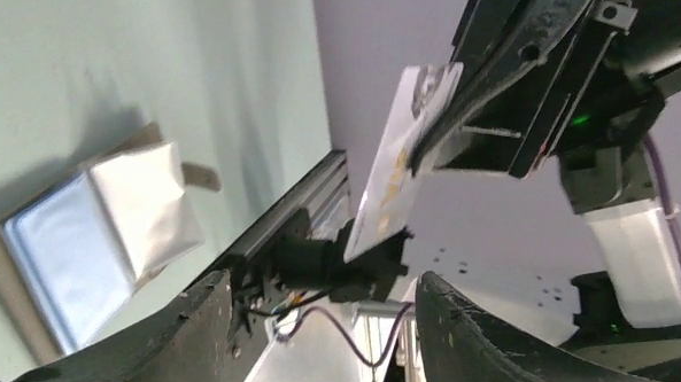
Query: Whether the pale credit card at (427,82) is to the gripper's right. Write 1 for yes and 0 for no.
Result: 1
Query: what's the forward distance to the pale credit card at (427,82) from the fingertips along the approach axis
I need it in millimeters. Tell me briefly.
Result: 88 mm forward.
